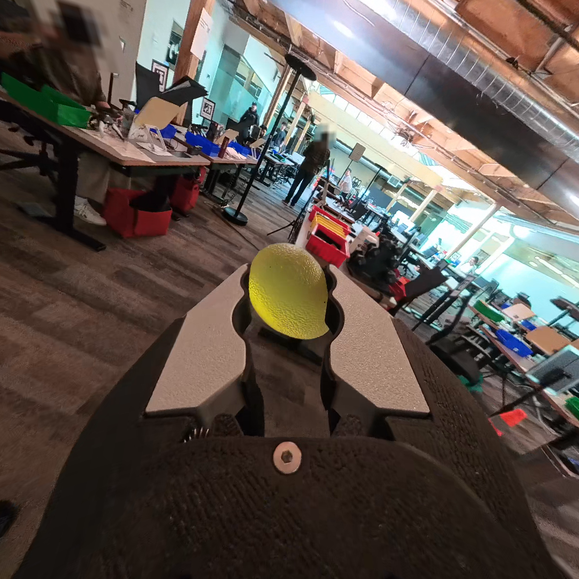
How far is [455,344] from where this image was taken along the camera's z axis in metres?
2.372

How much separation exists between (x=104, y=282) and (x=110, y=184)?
102.8cm

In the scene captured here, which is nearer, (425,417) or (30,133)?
(425,417)

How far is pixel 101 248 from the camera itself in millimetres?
1717

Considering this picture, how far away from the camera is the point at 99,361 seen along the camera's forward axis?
1165 mm

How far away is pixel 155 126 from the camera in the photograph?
1.794 meters

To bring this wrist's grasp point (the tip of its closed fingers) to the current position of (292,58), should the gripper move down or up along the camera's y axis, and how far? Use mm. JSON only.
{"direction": "up", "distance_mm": 2437}

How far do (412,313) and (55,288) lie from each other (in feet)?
15.073

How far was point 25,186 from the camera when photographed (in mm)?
1867

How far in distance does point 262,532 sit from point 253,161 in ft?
14.275

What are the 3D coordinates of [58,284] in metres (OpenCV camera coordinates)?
(-1.305, -0.030, 1.373)

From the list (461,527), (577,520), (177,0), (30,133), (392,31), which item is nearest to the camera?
(461,527)

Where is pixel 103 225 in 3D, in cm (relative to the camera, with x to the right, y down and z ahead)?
(-150.4, -52.2, 196.8)

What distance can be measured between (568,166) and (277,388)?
464.7 centimetres

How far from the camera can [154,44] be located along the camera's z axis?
482.0 centimetres

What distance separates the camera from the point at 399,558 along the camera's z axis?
0.126 feet

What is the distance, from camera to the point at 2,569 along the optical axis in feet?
2.128

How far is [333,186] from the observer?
3.289 metres

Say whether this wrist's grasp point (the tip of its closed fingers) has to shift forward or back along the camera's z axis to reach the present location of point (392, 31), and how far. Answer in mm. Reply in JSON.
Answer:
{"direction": "forward", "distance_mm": 2687}

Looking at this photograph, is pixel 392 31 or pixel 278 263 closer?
pixel 278 263

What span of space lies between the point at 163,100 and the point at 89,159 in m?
0.686

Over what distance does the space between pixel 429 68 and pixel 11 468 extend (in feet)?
15.360

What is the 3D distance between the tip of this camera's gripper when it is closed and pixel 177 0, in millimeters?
7652

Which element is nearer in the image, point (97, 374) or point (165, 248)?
point (97, 374)

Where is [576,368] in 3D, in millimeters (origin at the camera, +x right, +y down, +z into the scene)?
(1800, 497, 1524)

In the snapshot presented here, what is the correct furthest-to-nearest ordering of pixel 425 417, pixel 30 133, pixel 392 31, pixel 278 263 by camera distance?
pixel 392 31 > pixel 30 133 > pixel 278 263 > pixel 425 417

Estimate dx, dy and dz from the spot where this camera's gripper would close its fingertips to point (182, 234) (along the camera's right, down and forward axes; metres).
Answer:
(-1.089, -0.552, 2.329)
